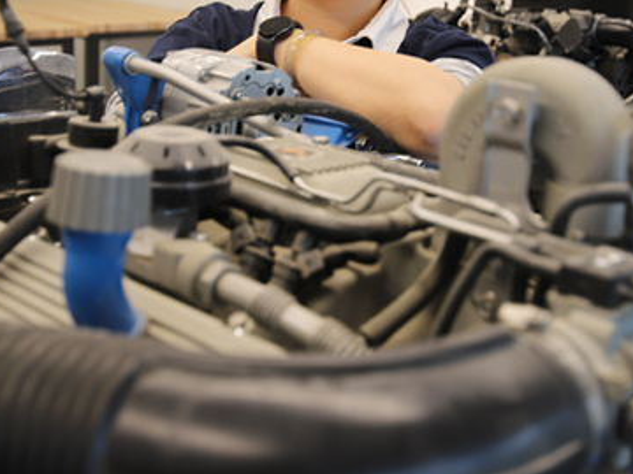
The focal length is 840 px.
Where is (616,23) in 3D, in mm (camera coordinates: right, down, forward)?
(484, -345, 1315)

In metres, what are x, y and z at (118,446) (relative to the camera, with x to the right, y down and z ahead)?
(-0.08, 0.08, 0.34)

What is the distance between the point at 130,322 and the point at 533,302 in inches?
8.9

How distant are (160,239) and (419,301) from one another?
17 cm

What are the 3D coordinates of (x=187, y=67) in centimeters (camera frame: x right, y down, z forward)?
(-13, -17, 82)

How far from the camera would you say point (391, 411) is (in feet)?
1.07

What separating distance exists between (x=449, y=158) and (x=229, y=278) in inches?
6.5

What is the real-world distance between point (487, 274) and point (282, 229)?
163mm

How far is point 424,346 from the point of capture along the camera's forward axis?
35 centimetres

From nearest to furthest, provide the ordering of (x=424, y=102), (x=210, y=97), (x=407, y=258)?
1. (x=407, y=258)
2. (x=210, y=97)
3. (x=424, y=102)

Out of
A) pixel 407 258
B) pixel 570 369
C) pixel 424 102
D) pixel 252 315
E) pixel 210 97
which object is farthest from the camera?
pixel 424 102

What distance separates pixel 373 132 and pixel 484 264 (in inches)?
13.7

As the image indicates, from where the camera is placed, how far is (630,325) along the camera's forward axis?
1.35 ft

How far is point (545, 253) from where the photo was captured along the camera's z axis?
44 cm

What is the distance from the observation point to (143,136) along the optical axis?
1.69 ft

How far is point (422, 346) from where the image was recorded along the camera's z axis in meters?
0.36

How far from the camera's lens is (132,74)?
2.64 ft

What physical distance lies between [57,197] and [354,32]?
3.32ft

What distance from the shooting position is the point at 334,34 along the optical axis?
1.36 m

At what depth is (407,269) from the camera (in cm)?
57

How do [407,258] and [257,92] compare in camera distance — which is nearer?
[407,258]

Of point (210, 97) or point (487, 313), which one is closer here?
point (487, 313)

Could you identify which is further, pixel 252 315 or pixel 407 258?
pixel 407 258
